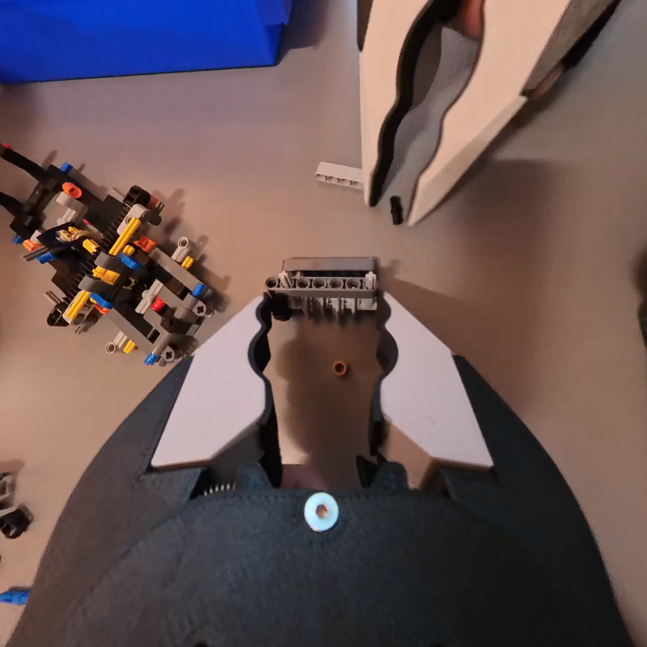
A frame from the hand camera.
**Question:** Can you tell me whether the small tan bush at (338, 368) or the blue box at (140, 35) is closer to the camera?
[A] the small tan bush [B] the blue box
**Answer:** A

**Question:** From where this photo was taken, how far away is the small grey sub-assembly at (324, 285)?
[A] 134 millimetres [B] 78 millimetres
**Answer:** A

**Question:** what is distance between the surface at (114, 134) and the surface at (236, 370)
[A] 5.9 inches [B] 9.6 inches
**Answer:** B

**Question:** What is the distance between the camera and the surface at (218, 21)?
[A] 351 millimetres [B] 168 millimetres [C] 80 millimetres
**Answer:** B

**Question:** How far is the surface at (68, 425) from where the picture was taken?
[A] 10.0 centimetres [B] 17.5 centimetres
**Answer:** B

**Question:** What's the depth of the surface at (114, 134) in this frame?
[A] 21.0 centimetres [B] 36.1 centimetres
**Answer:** A

